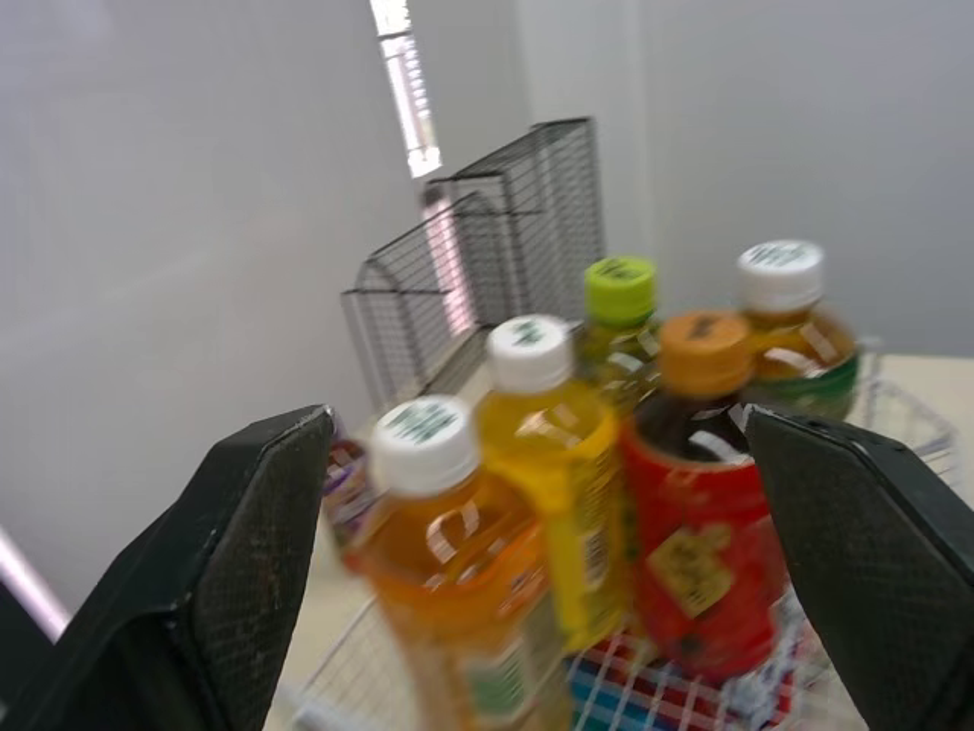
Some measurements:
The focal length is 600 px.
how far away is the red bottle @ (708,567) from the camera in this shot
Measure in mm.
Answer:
approximately 217 mm
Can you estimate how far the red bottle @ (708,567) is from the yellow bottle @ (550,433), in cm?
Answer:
approximately 7.6 cm
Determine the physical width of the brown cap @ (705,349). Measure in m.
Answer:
approximately 0.029 m
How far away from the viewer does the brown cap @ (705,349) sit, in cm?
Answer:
approximately 19.5 cm
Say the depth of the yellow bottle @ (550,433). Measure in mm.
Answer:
approximately 218 mm
